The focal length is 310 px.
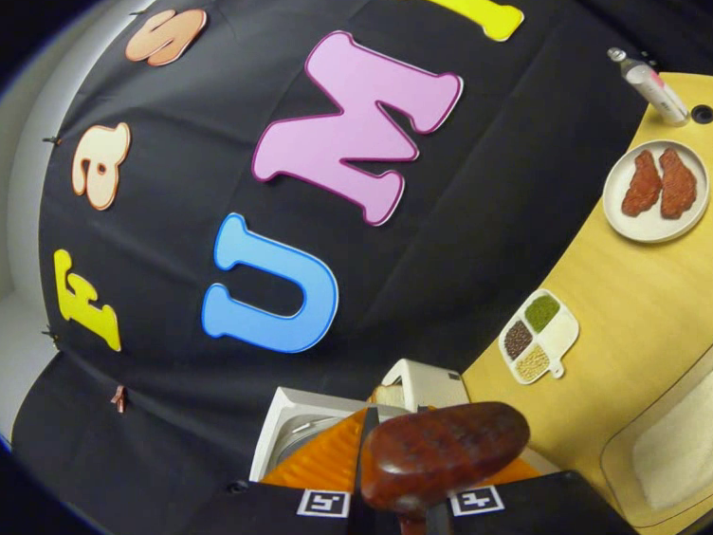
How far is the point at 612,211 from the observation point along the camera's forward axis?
360 millimetres

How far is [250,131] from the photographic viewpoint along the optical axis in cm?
49.4

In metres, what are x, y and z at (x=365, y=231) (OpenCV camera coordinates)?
(0.016, -0.076, 0.572)

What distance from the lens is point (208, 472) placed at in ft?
2.532

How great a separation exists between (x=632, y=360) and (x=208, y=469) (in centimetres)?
127.2

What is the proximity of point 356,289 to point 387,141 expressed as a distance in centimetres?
33.0

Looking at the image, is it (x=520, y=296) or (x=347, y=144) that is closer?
(x=347, y=144)

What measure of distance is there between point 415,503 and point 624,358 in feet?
1.362

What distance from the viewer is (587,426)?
0.278 metres

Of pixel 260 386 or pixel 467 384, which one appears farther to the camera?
pixel 260 386

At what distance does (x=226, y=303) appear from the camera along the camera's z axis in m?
0.636

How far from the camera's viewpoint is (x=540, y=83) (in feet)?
1.394

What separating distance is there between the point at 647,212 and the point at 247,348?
87.0 centimetres

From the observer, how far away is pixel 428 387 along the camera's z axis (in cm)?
54.1

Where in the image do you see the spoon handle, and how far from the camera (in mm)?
(441, 456), 56 mm

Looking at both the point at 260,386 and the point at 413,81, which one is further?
the point at 260,386

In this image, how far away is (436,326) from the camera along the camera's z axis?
64.6 centimetres

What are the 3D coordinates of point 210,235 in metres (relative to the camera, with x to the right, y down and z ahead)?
(-0.301, -0.074, 0.575)
